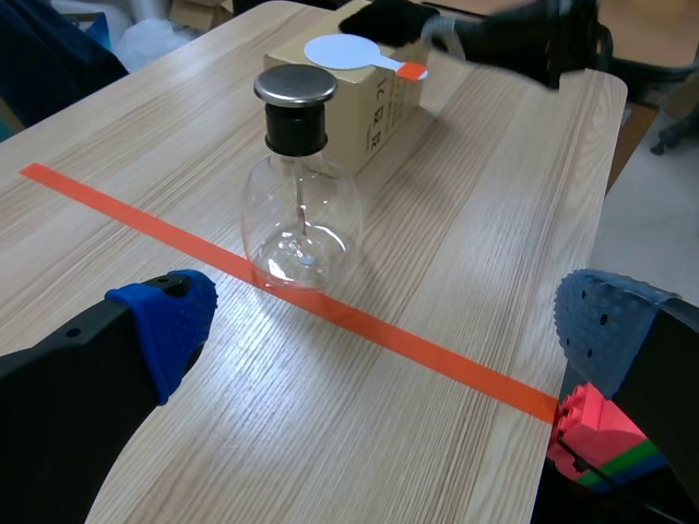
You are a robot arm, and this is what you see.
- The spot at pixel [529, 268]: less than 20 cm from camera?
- no
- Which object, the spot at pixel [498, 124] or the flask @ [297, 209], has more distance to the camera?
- When the spot at pixel [498, 124] and the flask @ [297, 209] are compared by camera distance, the farther is the spot at pixel [498, 124].
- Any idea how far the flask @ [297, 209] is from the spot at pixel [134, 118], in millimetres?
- The flask @ [297, 209] and the spot at pixel [134, 118] sit about 317 mm from each other.
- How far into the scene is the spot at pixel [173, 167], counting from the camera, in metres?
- In this image, the depth of the spot at pixel [173, 167] is roughly 0.436 m.
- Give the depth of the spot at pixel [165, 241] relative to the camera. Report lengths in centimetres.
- Looking through the camera, the spot at pixel [165, 241] is about 37.3 cm away.
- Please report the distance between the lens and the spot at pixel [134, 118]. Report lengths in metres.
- Measured from the camera, the spot at pixel [134, 118] is 0.491 m away.
